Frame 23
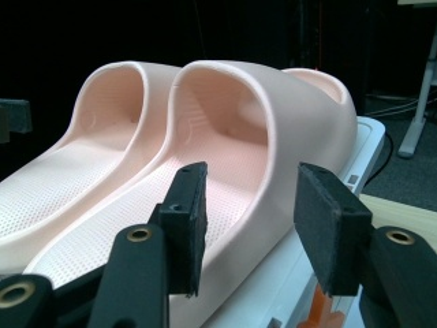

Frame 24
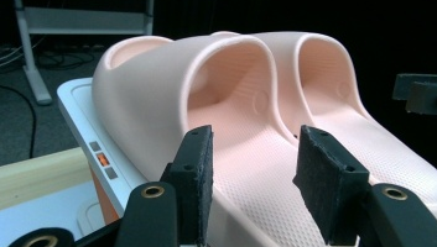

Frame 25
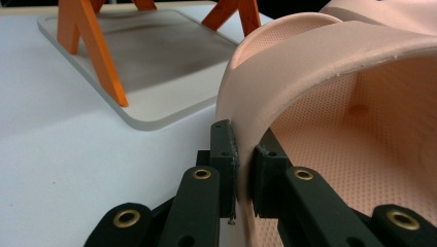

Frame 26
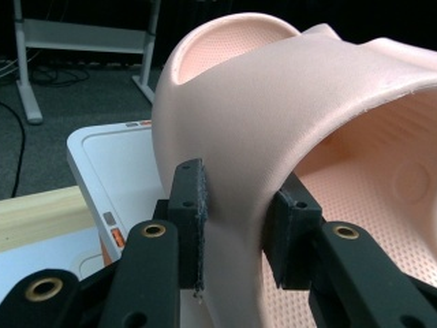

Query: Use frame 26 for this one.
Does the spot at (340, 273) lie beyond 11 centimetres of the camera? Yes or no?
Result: no
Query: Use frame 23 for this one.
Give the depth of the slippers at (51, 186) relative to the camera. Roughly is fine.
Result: About 19 centimetres from the camera.
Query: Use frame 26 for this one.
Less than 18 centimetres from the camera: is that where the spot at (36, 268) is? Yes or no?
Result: no
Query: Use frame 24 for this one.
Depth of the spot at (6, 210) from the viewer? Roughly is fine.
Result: The depth is 31 centimetres.
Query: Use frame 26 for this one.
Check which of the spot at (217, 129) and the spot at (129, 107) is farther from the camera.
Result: It would be the spot at (129, 107).
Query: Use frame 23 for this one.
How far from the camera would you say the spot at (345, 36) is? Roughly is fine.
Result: 149 centimetres.
